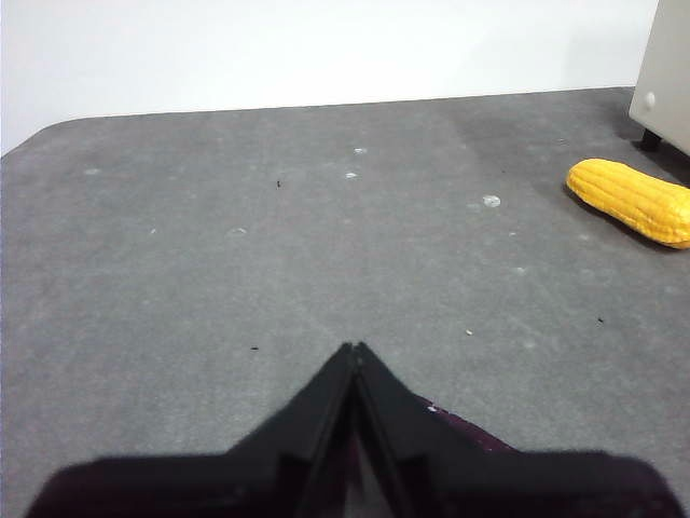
Measured against the claw, the yellow corn cob seen at column 652, row 205 lies right.
The remaining forward travel before the fingers are even with the yellow corn cob seen at column 652, row 205 is 254 mm.
